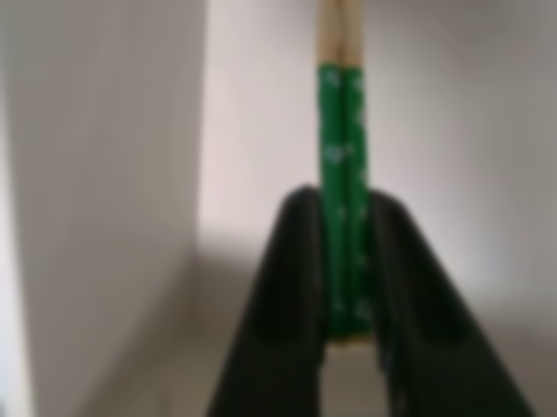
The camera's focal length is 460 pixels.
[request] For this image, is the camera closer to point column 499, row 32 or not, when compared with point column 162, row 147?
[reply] yes
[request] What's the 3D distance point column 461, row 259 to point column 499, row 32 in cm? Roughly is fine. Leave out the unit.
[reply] 12
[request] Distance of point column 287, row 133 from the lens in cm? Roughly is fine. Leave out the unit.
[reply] 27
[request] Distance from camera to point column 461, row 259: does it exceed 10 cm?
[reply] yes
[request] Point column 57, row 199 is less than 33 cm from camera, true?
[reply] yes
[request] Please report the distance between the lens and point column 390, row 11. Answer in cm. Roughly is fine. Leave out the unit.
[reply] 23
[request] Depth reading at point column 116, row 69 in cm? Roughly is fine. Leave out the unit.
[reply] 21
